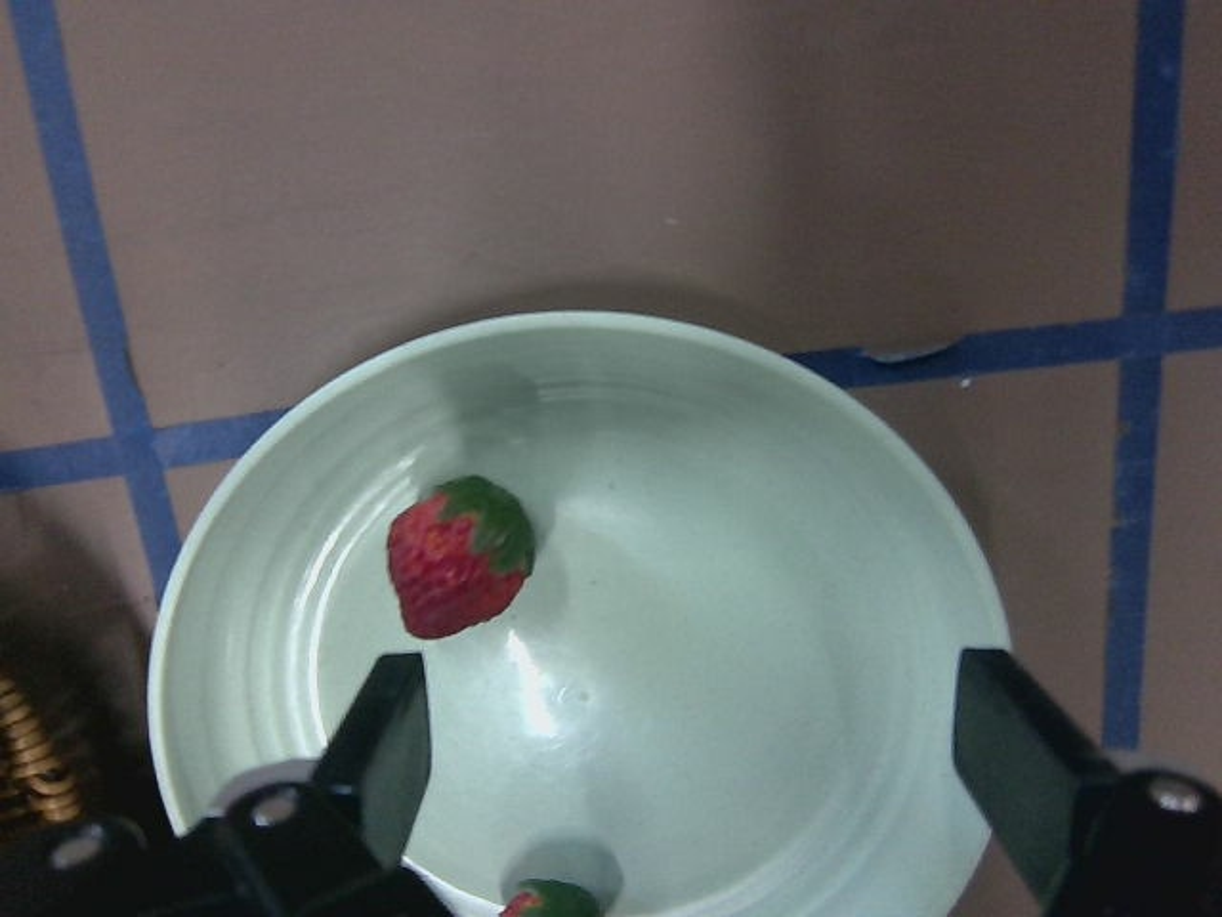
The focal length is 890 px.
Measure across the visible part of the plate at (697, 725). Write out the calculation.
True size: about 18.1 cm
Opposite edges: (161, 614), (1001, 614)
Size in pixels = 1001 - 161 = 840 px
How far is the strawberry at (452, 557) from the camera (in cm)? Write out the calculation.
True size: about 3.2 cm
Opposite edges: (390, 578), (531, 531)
Size in pixels = sqrt((531 - 390)^2 + (578 - 531)^2) = 149 px
Depth = focal length * true size / size in pixels = 890 * 3.2 / 149 = 19.1 cm
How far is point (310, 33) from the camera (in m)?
0.187
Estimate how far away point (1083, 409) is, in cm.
20.6
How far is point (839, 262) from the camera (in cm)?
19.8
